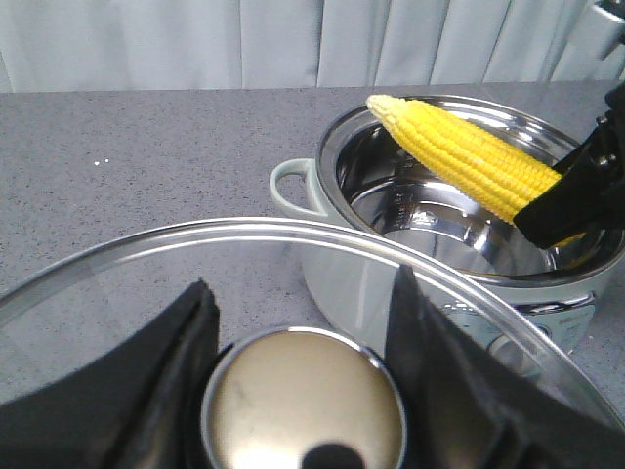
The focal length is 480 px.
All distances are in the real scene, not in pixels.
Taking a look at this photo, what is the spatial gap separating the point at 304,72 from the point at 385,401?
68.4 cm

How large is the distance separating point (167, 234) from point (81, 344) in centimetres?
23.5

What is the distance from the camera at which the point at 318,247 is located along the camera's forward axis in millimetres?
207

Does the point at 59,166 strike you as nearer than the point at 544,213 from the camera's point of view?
No

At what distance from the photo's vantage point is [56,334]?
366 millimetres

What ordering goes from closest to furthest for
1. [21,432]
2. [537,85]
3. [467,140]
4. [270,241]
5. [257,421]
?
[21,432], [257,421], [270,241], [467,140], [537,85]

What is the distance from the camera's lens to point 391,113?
1.179ft

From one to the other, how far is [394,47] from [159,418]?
0.729m

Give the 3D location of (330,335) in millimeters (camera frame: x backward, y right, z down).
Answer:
(-105, 4, 27)

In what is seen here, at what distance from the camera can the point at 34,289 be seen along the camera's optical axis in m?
0.157

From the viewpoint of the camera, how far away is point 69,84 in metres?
0.681

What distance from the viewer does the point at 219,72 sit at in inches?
27.97

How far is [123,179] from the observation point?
549mm

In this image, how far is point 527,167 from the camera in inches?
13.09

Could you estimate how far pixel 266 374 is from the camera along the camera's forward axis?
0.317 ft

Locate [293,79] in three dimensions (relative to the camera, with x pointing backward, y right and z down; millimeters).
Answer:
(-736, -31, -204)

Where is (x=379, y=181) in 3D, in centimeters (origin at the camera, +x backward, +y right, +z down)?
(-46.5, 6.4, -3.1)

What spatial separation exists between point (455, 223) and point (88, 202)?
384 mm

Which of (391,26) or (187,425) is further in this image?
(391,26)

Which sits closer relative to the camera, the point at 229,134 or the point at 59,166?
the point at 59,166

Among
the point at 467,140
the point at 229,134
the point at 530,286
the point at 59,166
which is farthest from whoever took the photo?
the point at 229,134

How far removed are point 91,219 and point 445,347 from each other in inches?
18.76

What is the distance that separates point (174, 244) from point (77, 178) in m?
0.416
